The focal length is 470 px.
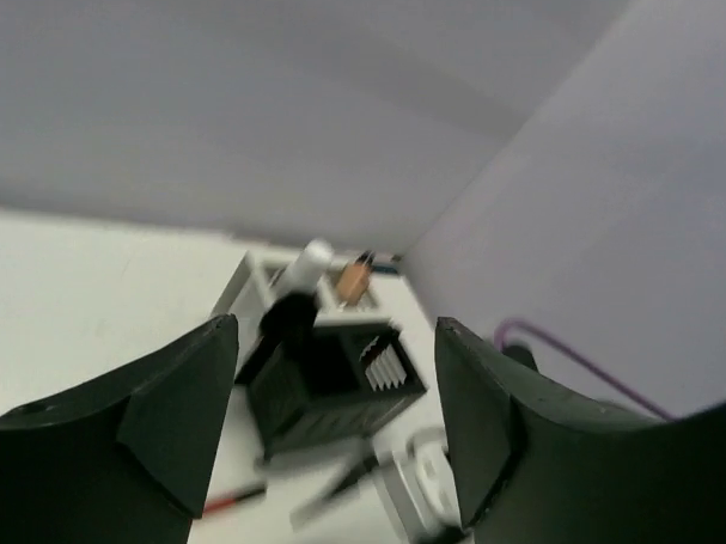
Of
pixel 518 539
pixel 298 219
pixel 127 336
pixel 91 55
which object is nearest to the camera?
pixel 518 539

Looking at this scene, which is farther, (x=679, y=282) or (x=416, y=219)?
(x=416, y=219)

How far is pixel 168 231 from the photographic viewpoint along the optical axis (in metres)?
0.710

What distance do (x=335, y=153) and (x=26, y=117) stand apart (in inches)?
15.90

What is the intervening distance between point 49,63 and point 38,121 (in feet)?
0.241

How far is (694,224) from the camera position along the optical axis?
0.646 m

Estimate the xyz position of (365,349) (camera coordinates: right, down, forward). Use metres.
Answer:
(0.003, 0.103, 0.622)

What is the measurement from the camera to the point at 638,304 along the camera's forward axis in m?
0.693

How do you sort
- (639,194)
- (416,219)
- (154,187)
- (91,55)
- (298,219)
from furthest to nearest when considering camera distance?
(416,219), (298,219), (639,194), (154,187), (91,55)

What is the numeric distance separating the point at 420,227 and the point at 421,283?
4.70 inches

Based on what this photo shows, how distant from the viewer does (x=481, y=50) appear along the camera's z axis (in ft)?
2.279

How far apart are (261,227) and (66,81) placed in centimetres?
36.4

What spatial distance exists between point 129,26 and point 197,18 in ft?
0.230

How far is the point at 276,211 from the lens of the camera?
78.4 centimetres

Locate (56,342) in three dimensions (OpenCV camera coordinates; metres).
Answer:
(-0.338, 0.078, 0.505)

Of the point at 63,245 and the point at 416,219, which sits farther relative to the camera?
the point at 416,219

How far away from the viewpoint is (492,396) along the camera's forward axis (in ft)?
0.275

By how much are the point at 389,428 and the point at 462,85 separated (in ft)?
1.756

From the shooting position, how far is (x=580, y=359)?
2.458ft

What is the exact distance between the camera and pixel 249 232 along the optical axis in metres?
0.800

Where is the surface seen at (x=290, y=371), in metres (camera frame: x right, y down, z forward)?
(-0.077, 0.105, 0.494)

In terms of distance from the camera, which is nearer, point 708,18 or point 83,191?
point 83,191

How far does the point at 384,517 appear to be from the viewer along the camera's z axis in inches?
22.96
